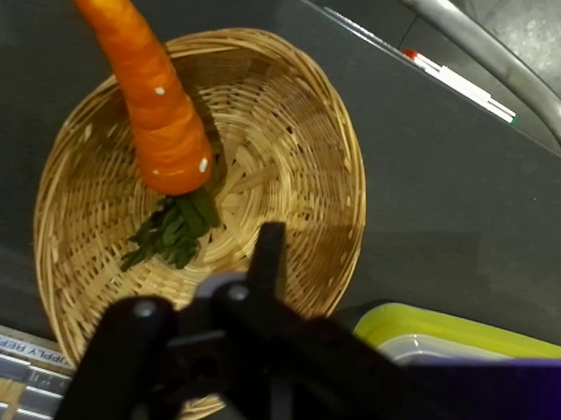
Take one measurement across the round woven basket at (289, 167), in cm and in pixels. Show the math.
Real size ≈ 17.5 cm
Opposite edges: (35, 217), (360, 155)
Apparent size = sqrt((360 - 35)^2 + (217 - 155)^2) = 331 px
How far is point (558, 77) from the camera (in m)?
1.425
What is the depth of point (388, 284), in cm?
39.6
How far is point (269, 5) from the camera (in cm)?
31.4
